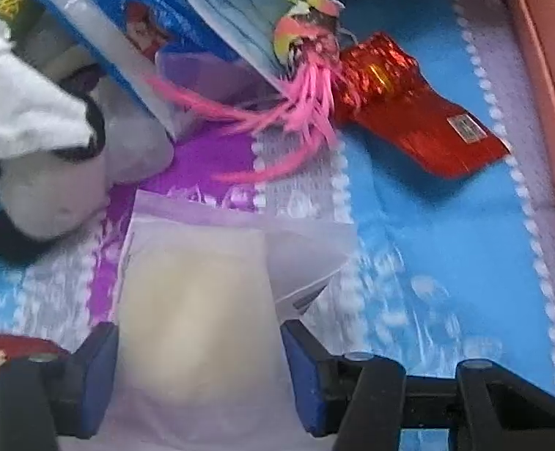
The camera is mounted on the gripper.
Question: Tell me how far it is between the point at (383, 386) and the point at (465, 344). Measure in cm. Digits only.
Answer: 11.1

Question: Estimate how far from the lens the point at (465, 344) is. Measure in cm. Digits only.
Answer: 18.6

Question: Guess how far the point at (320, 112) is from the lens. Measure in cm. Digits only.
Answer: 23.4

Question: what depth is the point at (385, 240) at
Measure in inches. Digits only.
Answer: 8.6

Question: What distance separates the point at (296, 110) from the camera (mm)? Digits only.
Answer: 233

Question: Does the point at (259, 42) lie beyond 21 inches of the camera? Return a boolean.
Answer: False

